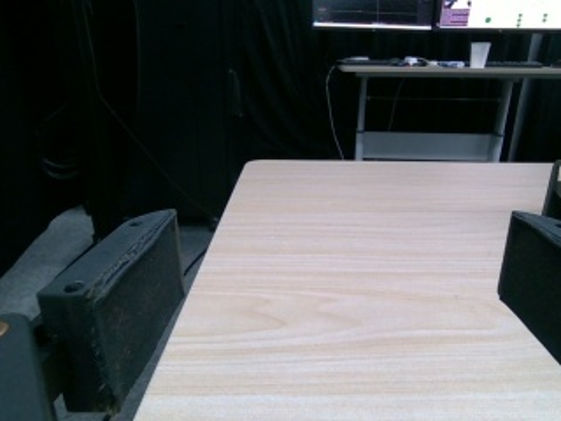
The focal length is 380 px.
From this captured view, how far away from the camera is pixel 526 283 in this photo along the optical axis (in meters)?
0.083

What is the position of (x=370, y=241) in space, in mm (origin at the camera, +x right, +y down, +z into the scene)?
(73, 25, 302)

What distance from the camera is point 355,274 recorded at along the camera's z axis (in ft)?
0.838

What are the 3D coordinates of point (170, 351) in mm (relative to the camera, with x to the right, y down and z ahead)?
(-54, 70, 193)

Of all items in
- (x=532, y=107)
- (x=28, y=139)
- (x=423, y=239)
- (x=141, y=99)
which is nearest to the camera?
(x=423, y=239)

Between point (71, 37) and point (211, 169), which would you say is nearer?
point (71, 37)

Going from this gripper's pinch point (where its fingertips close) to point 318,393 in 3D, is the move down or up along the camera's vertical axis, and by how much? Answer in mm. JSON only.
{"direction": "down", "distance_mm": 73}

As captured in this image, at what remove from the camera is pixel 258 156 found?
235.8 cm

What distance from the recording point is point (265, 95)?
7.298 feet

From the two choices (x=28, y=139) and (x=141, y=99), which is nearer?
(x=28, y=139)

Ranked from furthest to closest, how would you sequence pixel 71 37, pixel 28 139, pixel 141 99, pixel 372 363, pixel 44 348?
pixel 141 99 → pixel 28 139 → pixel 71 37 → pixel 372 363 → pixel 44 348

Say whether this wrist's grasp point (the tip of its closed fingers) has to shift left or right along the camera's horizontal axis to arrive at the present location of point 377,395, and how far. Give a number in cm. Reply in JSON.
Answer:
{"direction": "right", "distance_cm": 2.5}

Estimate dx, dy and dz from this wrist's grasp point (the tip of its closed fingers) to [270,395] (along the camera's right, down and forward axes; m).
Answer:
(-0.021, 0.073, 0.053)

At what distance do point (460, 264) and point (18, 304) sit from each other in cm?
142.0

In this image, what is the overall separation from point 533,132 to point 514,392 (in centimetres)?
263.9

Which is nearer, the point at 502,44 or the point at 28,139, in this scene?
the point at 28,139

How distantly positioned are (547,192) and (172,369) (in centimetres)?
32.2

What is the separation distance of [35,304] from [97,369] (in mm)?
1448

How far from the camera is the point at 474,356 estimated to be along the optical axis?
7.10 inches

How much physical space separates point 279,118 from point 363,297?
2.122 meters

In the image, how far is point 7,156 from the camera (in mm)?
1224

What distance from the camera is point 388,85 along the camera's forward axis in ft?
6.887

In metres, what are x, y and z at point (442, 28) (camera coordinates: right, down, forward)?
(0.810, -0.905, 1.836)

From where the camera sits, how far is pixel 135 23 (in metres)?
1.458

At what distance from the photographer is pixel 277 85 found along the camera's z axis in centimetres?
222.1

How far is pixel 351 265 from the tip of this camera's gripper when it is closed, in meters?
0.161

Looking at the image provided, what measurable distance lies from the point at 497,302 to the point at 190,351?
178 mm
